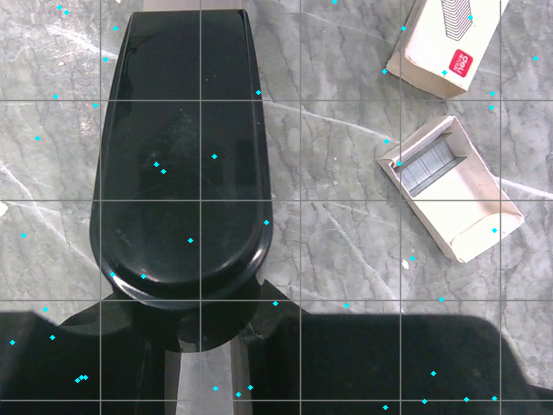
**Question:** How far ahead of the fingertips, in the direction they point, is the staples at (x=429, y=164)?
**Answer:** Measured along the approach axis, the fingertips are short of the staples at (x=429, y=164) by 33 millimeters.

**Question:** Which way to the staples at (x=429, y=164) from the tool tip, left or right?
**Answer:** To bring the tool in line with the staples at (x=429, y=164), nudge it right.

